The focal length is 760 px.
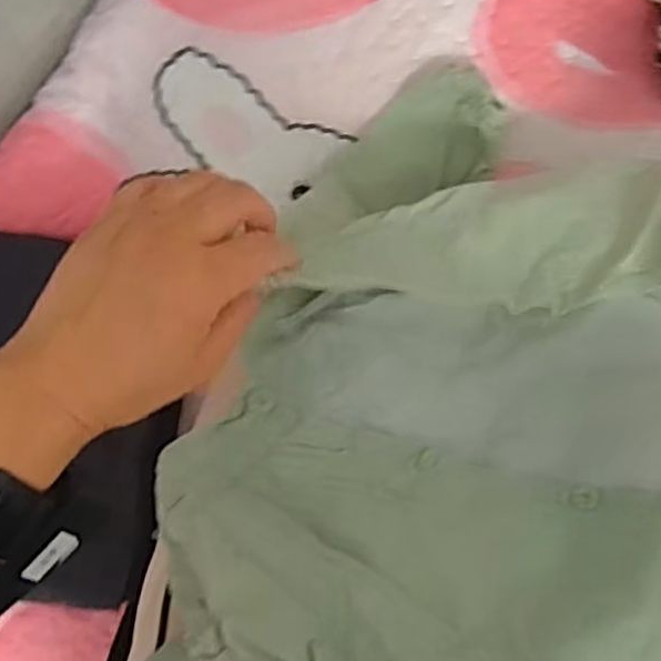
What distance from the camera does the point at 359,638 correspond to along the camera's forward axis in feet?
1.213

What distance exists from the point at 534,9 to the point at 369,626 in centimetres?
42.8

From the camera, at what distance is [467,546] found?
425mm

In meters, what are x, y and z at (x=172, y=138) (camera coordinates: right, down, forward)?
(-0.116, -0.142, 0.550)

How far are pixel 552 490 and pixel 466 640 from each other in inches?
4.02

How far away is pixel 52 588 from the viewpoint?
55.7 cm

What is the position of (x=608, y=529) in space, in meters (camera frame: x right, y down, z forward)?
(0.154, 0.110, 0.429)

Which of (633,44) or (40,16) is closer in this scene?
(40,16)

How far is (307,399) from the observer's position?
0.429 metres

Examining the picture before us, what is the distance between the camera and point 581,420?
452 millimetres

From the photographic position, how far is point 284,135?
0.538 m

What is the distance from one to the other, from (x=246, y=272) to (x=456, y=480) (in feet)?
0.638

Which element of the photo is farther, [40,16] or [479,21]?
[479,21]

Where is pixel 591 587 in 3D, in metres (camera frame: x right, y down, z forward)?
(0.141, 0.138, 0.419)

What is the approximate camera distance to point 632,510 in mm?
427

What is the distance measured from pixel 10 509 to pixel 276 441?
6.14 inches

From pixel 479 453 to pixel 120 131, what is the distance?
326 mm

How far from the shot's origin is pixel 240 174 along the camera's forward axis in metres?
0.545

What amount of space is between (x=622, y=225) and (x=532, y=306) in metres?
0.073

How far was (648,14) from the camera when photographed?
527 millimetres
